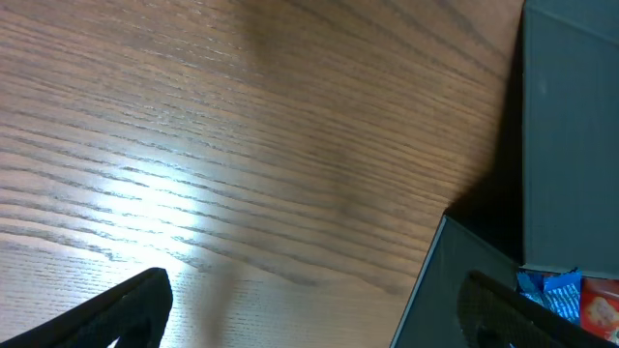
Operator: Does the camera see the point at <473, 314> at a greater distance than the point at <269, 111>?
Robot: No.
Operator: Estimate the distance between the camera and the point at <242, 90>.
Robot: 0.201 m.
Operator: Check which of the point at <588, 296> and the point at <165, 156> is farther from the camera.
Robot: The point at <588, 296>.
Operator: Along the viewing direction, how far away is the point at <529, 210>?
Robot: 0.197 m.
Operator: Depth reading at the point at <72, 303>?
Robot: 0.222 m.
